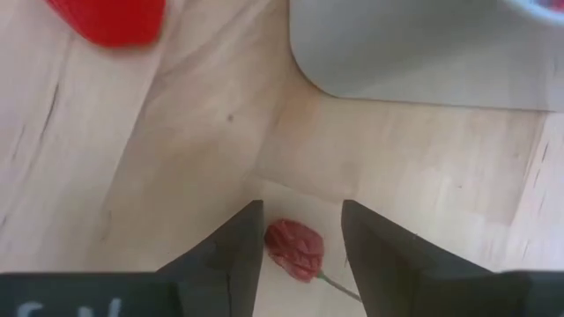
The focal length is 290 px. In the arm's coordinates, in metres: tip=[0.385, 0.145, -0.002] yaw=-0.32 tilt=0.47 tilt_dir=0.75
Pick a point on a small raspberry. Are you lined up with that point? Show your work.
Small raspberry: at (295, 248)
Spot straight below the gripper: (299, 206)
Offset right in the image ≈ -0.003 m
Offset up in the image ≈ -0.016 m
Image right, in the arm's axes = (cos(yaw), sin(yaw)) = (cos(-0.32), sin(-0.32)) = (0.949, -0.315)
Image up, in the arm's axes = (-sin(yaw), cos(yaw)) = (0.315, 0.949)
Move = offset right × image right + offset up × image up = -0.003 × (0.949, -0.315) + (-0.016) × (0.315, 0.949) = (-0.008, -0.014) m
Goal = tip + move = (0.385, 0.145) + (-0.008, -0.014) = (0.377, 0.131) m
Distance to move = √((-0.008)² + (-0.014)²) = 0.016 m
Lined up (within 0.02 m)? 0.016 < 0.02, so yes
